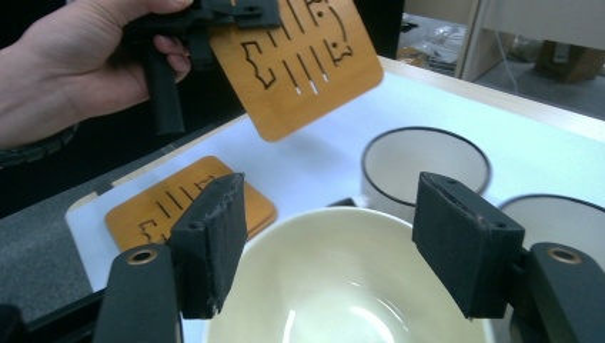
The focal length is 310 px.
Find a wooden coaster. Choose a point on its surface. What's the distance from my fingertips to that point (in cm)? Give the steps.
Where the fingertips would meet: pixel (326, 196), depth ~ 11.2 cm
Wooden coaster: pixel (301, 66), depth ~ 30.1 cm
Ahead = object depth - fingertip depth = 30.1 - 11.2 = 18.9 cm
Right of the fingertips ~ -0.9 cm
Down from the fingertips ~ -11.2 cm
Total distance = sqrt(ahead**2 + right**2 + down**2) = sqrt(18.9**2 + (-0.9)**2 + (-11.2)**2) = 22.0 cm
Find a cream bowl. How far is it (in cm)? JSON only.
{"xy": [337, 282], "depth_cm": 20.1}
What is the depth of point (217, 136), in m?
0.445
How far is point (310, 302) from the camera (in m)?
0.199
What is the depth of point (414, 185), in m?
0.281
